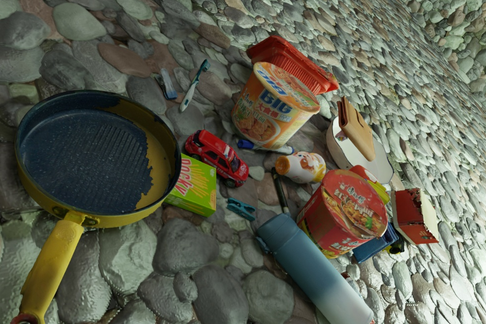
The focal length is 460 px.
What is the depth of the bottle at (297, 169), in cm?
87.9
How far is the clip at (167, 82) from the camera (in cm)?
80.2
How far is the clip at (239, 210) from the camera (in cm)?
74.3
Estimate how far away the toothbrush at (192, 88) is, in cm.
86.4
